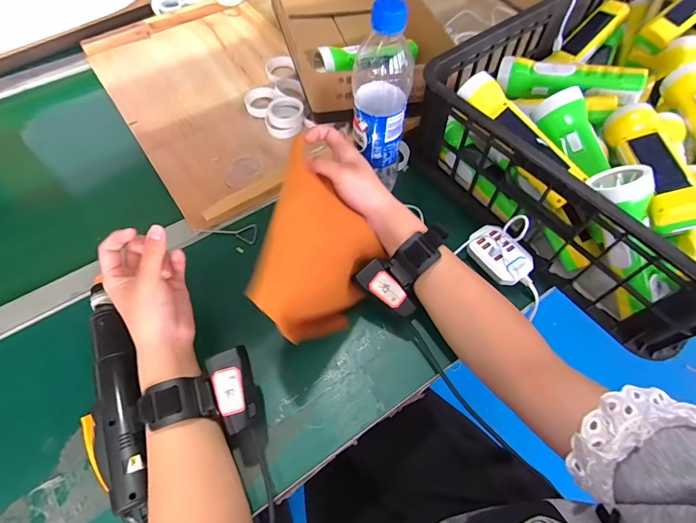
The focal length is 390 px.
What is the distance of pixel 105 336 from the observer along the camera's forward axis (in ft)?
1.287

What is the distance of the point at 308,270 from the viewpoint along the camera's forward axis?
0.342 meters

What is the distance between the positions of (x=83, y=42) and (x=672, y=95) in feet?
3.018

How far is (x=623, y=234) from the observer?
0.359 meters

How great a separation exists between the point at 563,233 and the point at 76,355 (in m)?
0.537

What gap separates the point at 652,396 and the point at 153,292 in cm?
40.6

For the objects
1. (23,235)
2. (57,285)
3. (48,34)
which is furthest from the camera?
(23,235)

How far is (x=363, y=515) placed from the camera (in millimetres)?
477

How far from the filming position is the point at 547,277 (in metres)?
0.462

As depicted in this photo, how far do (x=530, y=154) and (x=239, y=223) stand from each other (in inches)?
13.56

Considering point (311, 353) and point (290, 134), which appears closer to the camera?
point (311, 353)

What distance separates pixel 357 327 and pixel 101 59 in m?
0.666

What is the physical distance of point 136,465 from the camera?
1.076 ft

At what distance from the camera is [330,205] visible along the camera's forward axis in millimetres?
368

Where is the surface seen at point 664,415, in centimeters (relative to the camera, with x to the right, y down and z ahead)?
(21.3, 10.3, 25.9)

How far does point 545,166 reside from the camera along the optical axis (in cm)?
37.6

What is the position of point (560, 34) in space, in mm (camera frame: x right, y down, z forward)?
(310, -331, 565)

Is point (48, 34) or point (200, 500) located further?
point (48, 34)

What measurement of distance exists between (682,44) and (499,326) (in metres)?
0.507

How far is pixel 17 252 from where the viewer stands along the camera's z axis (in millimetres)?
1016

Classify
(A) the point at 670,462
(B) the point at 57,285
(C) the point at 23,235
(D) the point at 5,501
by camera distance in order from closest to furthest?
1. (A) the point at 670,462
2. (D) the point at 5,501
3. (B) the point at 57,285
4. (C) the point at 23,235

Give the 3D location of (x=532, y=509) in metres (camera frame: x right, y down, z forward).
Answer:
(0.154, 0.207, 0.323)

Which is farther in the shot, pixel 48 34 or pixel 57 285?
pixel 48 34
